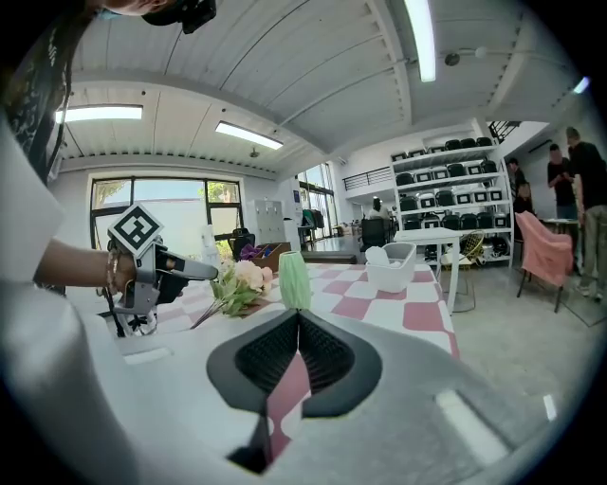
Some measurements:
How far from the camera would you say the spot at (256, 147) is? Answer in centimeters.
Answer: Roughly 271.7 cm
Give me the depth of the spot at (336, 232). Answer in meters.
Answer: Roughly 5.810 m
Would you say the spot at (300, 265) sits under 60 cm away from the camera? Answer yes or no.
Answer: Yes
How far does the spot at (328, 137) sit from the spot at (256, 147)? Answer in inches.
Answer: Roughly 62.1 in
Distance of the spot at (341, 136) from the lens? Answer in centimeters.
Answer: Roughly 267.6 cm
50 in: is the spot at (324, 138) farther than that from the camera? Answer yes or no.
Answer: Yes
